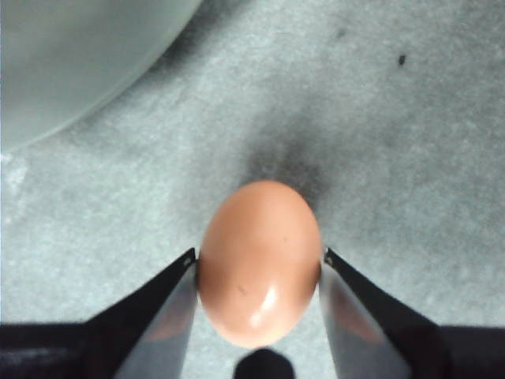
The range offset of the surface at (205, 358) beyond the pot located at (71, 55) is 4.3 cm.
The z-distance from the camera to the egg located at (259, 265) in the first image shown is 10.6 cm.
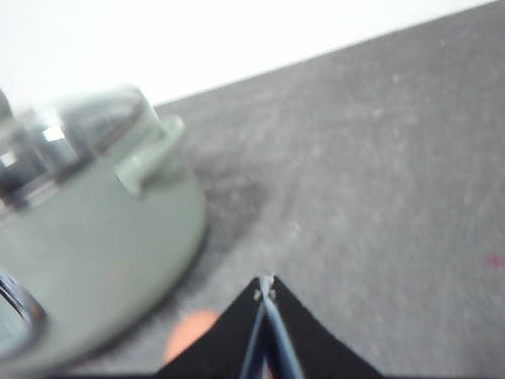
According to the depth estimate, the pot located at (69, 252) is 30.3 cm from the camera.
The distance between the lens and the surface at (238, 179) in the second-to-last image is 14.7 cm.
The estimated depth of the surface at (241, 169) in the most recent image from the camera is 53.0 cm.
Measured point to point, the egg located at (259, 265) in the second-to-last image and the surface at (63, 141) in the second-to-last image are 10.4 cm apart.
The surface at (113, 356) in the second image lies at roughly 34.7 cm from the camera.
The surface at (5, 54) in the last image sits 94.4 cm from the camera.
